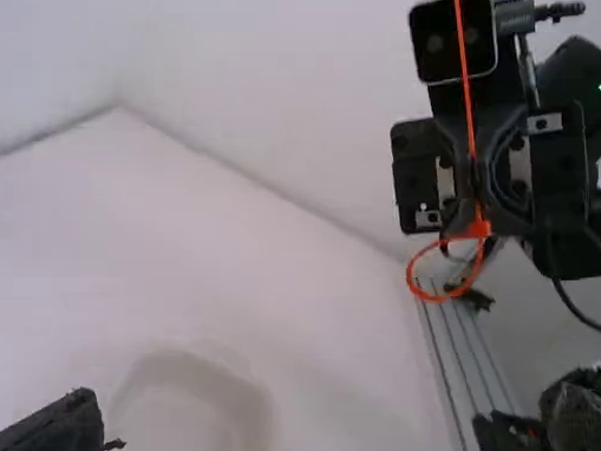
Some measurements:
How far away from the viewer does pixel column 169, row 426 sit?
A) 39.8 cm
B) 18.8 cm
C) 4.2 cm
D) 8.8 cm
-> A
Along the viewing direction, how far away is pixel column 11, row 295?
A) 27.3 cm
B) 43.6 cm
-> B
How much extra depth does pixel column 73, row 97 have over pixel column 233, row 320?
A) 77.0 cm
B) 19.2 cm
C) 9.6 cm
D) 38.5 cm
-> B
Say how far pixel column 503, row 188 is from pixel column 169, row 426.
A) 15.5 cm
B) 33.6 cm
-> B
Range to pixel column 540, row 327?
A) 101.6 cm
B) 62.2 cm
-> A
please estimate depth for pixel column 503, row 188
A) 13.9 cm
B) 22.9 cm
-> B
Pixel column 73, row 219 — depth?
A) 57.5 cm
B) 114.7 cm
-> A
